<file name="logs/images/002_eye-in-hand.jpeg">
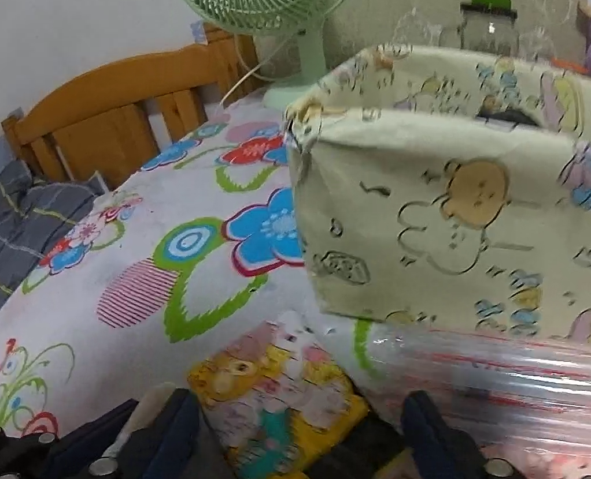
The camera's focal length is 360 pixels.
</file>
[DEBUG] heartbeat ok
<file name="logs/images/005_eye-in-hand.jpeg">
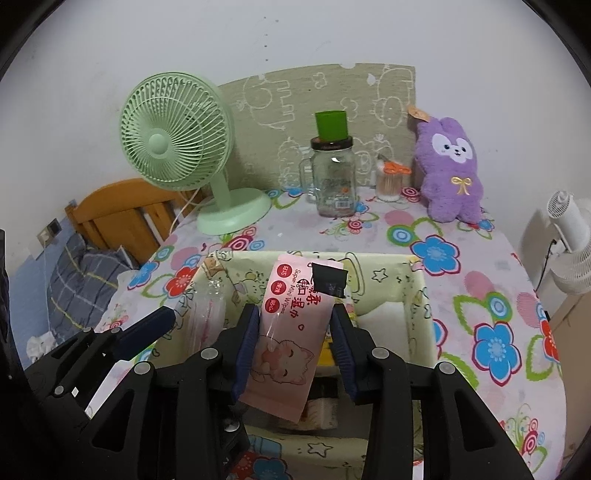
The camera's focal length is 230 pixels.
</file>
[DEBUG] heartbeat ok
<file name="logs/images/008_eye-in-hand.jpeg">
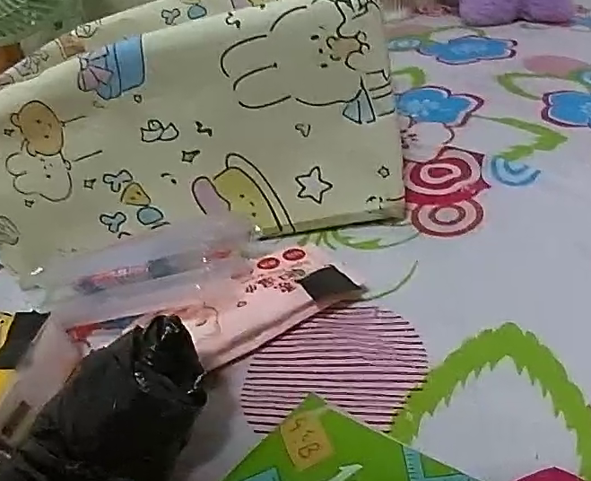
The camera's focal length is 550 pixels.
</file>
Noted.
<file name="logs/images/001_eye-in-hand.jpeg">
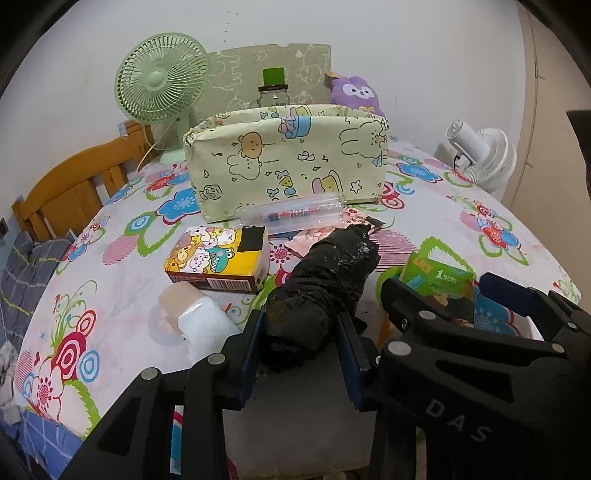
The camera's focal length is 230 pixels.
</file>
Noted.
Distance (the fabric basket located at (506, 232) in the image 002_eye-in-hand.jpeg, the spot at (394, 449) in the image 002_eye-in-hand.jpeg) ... 76 mm
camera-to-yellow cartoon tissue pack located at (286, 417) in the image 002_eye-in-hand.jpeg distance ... 103 mm
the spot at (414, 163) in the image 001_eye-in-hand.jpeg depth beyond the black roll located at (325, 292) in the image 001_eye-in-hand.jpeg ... 243 mm
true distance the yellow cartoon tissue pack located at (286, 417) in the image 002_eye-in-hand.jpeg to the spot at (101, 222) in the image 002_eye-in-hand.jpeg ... 265 mm
